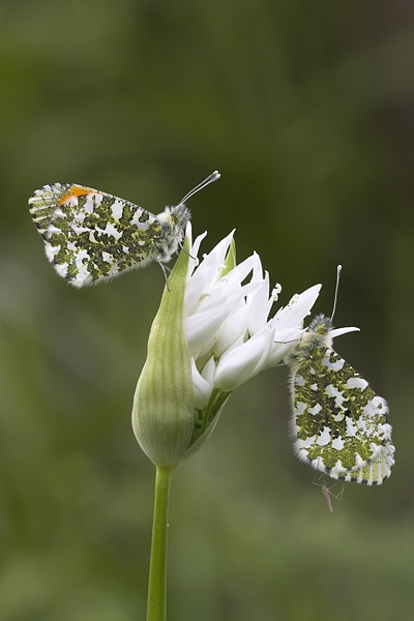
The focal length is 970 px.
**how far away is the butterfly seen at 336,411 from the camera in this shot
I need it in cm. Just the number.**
14.3

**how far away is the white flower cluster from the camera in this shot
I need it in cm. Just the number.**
13.5

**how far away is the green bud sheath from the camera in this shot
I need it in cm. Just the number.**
12.6

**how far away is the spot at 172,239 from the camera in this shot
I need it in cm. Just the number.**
13.5

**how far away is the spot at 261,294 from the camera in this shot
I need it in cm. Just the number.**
13.5

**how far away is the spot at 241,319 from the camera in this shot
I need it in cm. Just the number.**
13.5

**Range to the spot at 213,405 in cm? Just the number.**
13.3

